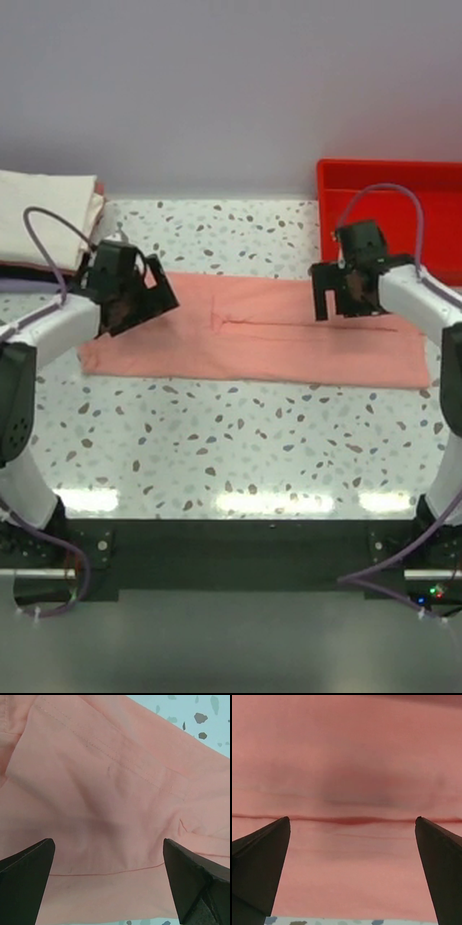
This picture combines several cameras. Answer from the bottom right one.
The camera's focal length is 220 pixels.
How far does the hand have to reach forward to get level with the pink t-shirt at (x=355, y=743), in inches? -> 2.5
